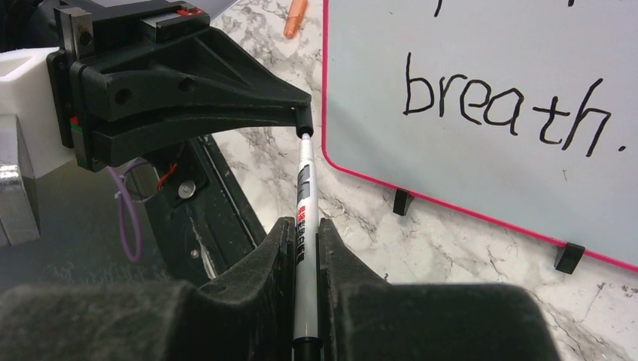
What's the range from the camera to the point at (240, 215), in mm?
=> ~451 millimetres
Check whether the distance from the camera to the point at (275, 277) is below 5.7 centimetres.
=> no
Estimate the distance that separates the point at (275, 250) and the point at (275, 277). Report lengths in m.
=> ~0.017 metres
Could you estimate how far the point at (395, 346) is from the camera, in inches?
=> ~1.2 inches
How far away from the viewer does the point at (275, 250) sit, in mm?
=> ~100 millimetres
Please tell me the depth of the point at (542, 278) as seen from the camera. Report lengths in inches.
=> ~12.2 inches
